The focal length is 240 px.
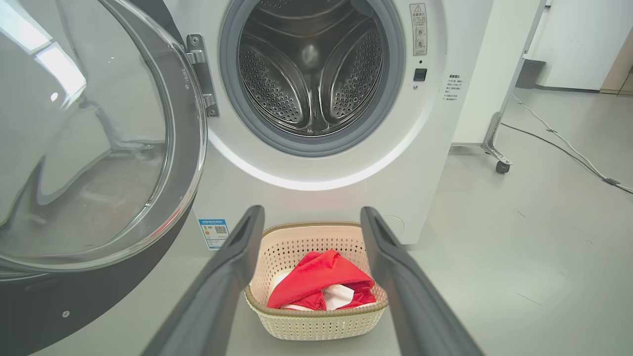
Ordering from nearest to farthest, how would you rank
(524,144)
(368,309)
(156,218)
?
1. (156,218)
2. (368,309)
3. (524,144)

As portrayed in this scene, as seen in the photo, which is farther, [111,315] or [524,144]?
[524,144]

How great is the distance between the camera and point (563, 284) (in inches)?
22.78

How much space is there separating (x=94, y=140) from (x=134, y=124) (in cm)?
5.0

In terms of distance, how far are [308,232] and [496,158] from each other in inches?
43.89

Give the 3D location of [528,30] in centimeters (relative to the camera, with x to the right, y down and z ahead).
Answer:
(84.0, -57.9, 87.6)

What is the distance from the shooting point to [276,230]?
547mm

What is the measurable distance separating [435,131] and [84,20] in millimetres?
526

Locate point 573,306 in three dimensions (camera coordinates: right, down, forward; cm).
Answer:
(61.2, 30.1, 52.5)

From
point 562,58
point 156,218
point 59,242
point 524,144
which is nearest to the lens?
point 59,242

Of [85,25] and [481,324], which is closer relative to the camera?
[85,25]

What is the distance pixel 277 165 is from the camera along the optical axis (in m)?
0.525

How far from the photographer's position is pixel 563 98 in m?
2.269

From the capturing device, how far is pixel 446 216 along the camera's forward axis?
80.5cm

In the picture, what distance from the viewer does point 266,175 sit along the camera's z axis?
1.727 feet

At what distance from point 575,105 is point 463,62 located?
2811 mm

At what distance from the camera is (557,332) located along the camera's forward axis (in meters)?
0.476

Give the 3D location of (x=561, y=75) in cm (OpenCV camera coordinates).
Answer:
(275.8, -115.1, 249.6)

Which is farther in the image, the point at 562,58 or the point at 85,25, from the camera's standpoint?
the point at 562,58

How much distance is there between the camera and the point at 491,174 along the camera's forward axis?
1039mm

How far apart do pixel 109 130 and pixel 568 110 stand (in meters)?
3.014

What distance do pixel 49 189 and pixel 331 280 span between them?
44.3cm

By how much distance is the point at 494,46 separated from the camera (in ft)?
3.009
